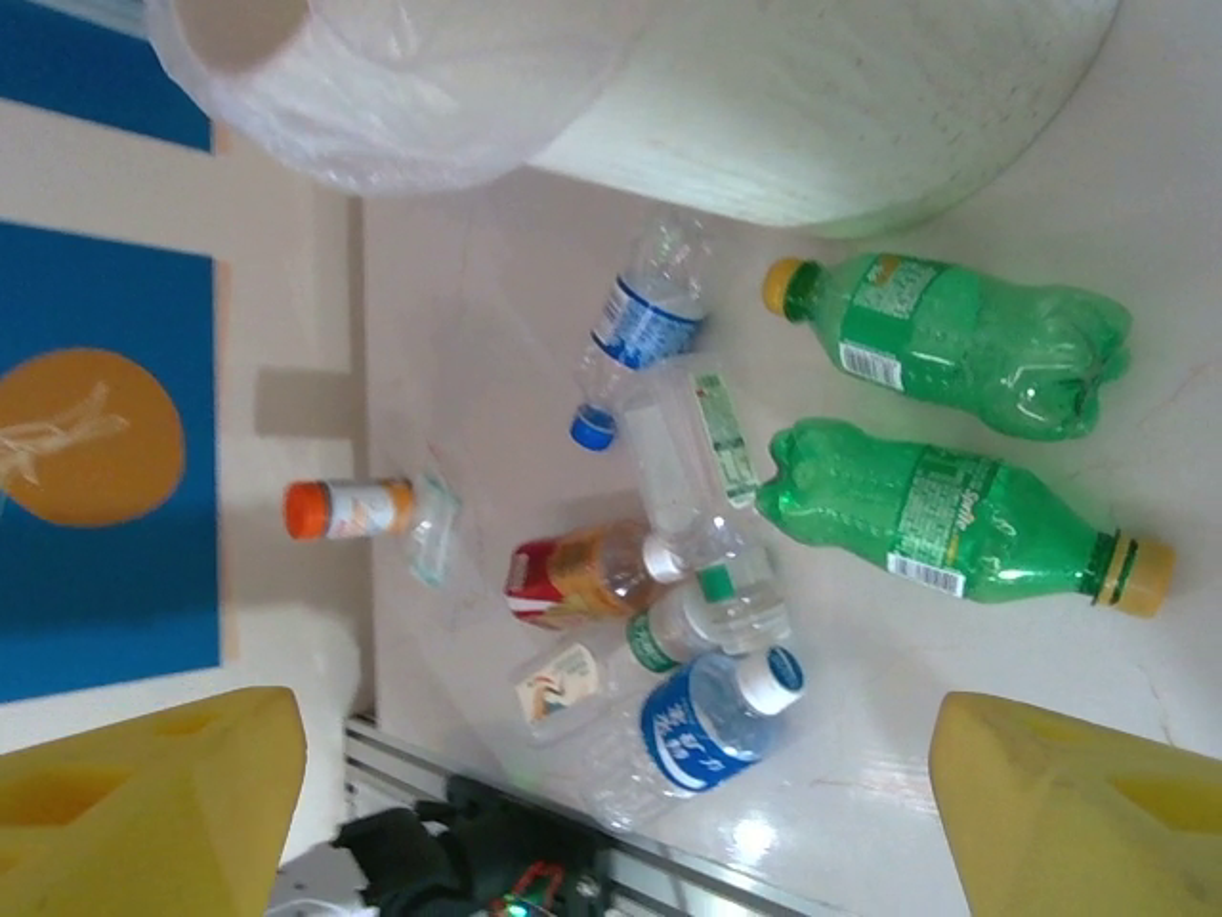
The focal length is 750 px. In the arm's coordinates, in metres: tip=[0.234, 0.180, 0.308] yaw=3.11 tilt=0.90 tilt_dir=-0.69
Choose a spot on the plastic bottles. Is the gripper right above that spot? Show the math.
Plastic bottles: at (640, 325)
Going straight down, the gripper lands at: (1114, 568)
Error right in the picture ≈ -0.226 m
Error up in the picture ≈ 0.122 m
Picture right, in the arm's axes = (cos(yaw), sin(yaw)) = (cos(3.11), sin(3.11)) = (-1.000, 0.032)
Picture up, in the arm's axes = (-sin(yaw), cos(yaw)) = (-0.032, -1.000)
Move = error right × picture right + error up × picture up = -0.226 × (-1.000, 0.032) + 0.122 × (-0.032, -1.000) = (0.222, -0.129) m
Goal = tip + move = (0.234, 0.180) + (0.222, -0.129) = (0.456, 0.051) m
Length of the move = √(0.222² + (-0.129)²) = 0.257 m
Lined up (within 0.02 m)? 0.257 ≥ 0.02, so no
